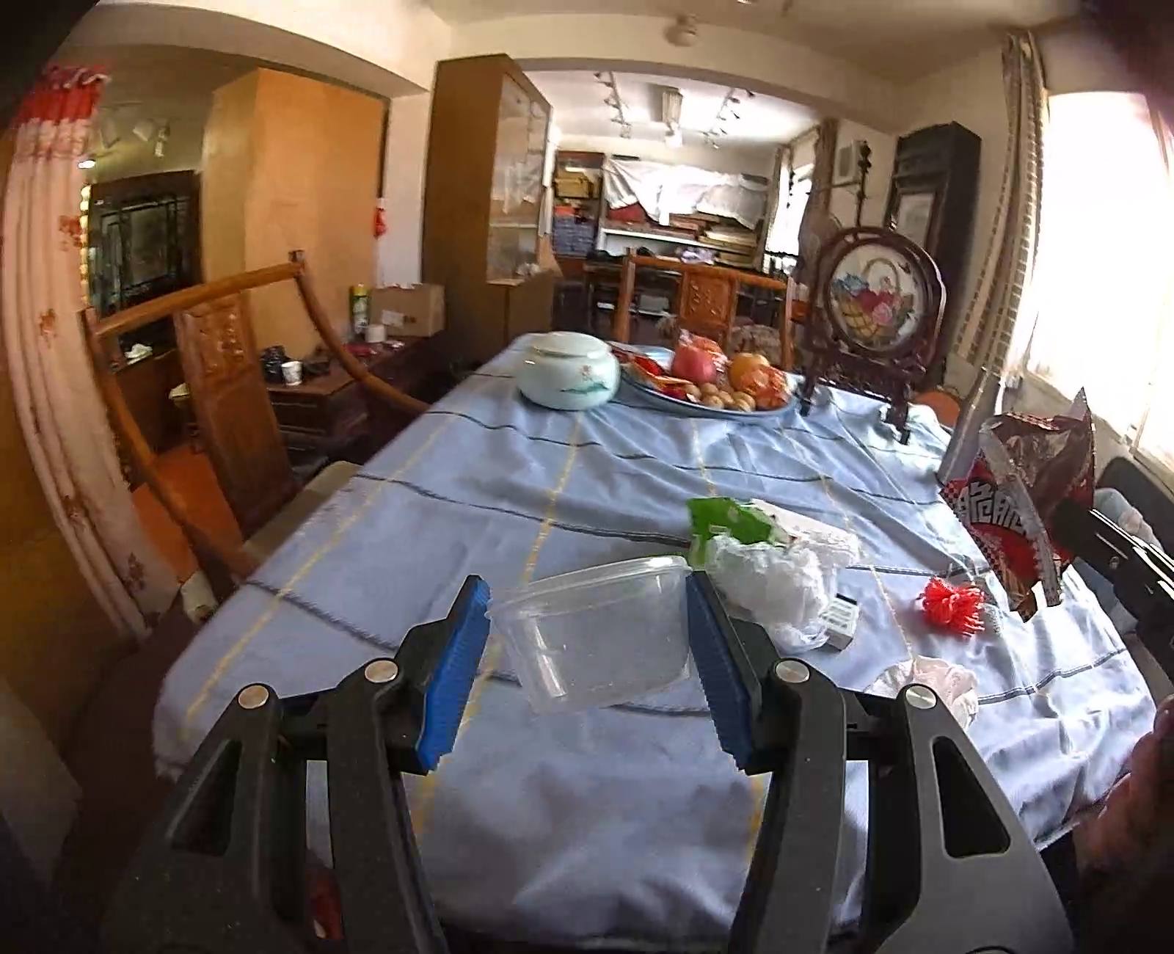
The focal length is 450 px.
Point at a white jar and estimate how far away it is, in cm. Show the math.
Position in the image: (569, 369)
Edges: (516, 370), (618, 370)
Apparent size = 618 - 516 = 102 px
Physical size: about 13.7 cm
Depth = focal length * physical size / apparent size = 450 * 13.7 / 102 = 60.4 cm
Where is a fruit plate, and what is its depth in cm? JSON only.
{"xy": [764, 415], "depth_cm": 61.1}
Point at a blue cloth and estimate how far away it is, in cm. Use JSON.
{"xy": [601, 823], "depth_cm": 16.2}
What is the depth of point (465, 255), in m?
2.232
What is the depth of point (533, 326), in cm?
280.2
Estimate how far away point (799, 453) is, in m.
0.556
